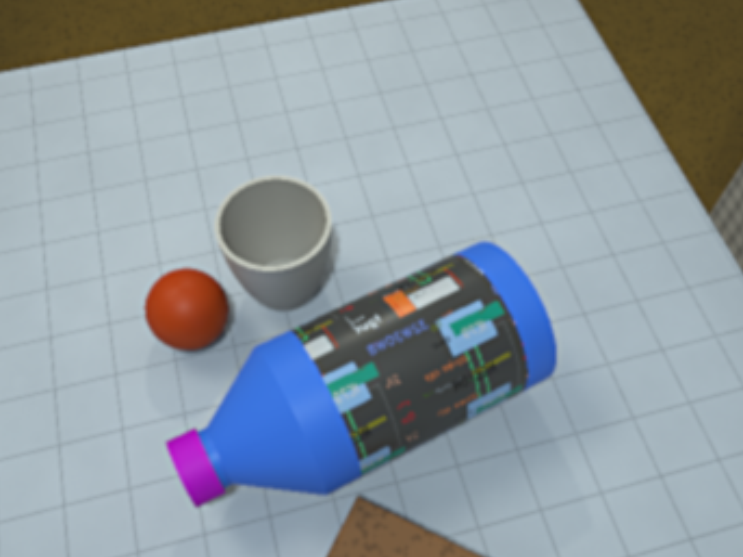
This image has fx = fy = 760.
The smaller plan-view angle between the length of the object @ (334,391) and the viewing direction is 61°.
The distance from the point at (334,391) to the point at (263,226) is 4.9 inches.
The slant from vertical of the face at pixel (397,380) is 61°.
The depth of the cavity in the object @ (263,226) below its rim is 2.1 inches.
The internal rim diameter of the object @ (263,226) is 1.9 inches.
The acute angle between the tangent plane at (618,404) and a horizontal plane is 0°.
